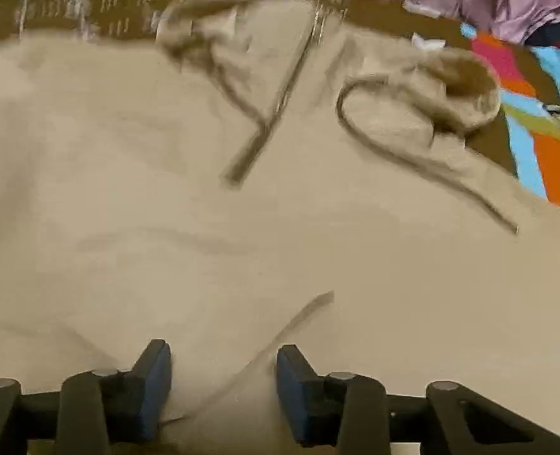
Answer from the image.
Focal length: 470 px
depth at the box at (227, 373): not visible
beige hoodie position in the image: (117, 212)
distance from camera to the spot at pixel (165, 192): 256 millimeters
